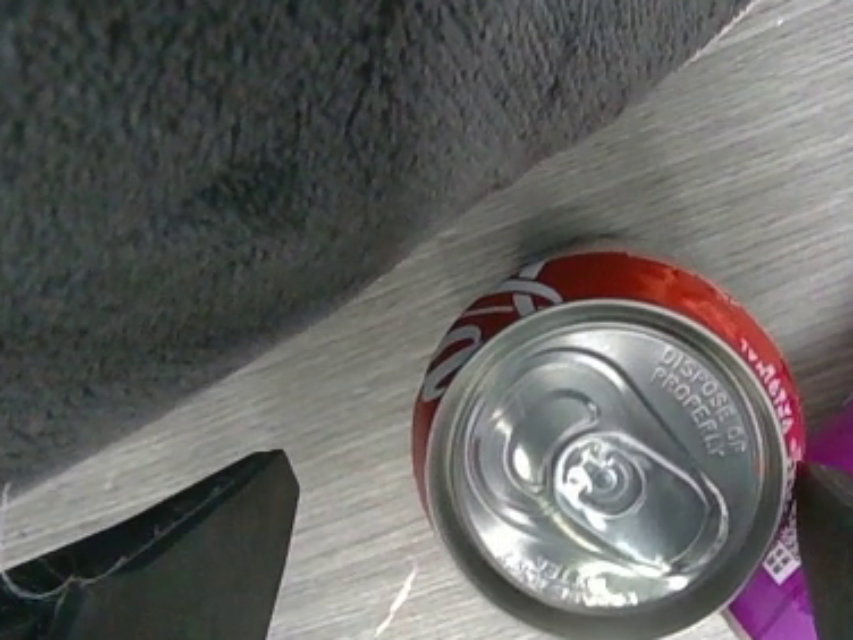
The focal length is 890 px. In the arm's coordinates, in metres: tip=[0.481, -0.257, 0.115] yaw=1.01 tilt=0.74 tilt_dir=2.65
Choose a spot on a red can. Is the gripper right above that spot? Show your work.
Red can: pixel (609, 416)
Spot straight below the gripper: (542, 474)
Error right in the picture ≈ 0.011 m
Error up in the picture ≈ 0.014 m
Picture right, in the arm's axes = (cos(yaw), sin(yaw)) = (cos(1.01), sin(1.01)) = (0.532, 0.847)
Picture up, in the arm's axes = (-sin(yaw), cos(yaw)) = (-0.847, 0.532)
Move = error right × picture right + error up × picture up = 0.011 × (0.532, 0.847) + 0.014 × (-0.847, 0.532) = (-0.006, 0.017) m
Target = tip + move = (0.481, -0.257) + (-0.006, 0.017) = (0.475, -0.240) m
Length of the move = √((-0.006)² + 0.017²) = 0.018 m
Lined up (within 0.02 m)? 0.018 < 0.02, so yes
